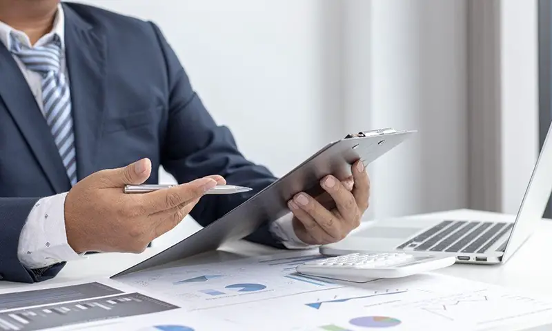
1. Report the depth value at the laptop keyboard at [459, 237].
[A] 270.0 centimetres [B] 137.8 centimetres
B
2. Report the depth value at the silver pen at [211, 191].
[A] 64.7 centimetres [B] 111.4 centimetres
B
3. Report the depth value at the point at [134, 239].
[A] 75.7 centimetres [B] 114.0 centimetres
B
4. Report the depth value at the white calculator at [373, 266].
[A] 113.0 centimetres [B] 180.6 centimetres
A
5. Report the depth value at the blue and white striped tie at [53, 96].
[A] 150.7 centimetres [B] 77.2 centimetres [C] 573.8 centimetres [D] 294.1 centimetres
A
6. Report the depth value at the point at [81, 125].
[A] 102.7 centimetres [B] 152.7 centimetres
B
